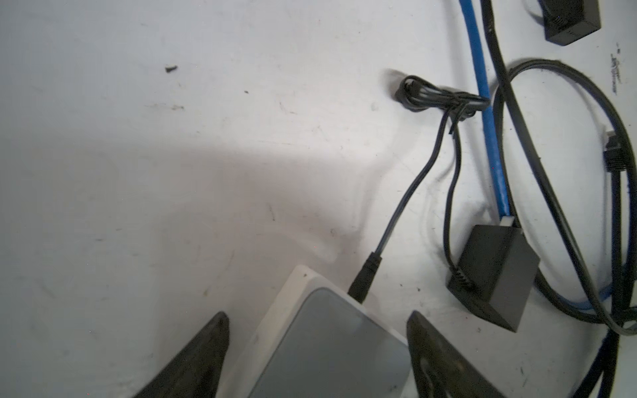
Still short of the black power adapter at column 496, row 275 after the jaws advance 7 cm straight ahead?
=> No
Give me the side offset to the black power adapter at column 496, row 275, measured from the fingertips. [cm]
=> right 10.4
